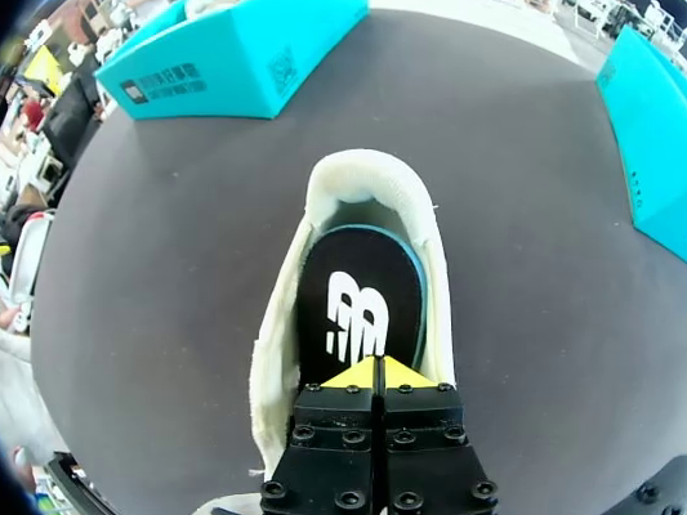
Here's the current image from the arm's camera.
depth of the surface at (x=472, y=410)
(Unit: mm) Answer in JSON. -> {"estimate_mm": 155}
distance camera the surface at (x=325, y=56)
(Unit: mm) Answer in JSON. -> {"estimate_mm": 286}
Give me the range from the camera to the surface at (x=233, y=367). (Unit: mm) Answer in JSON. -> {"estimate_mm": 192}
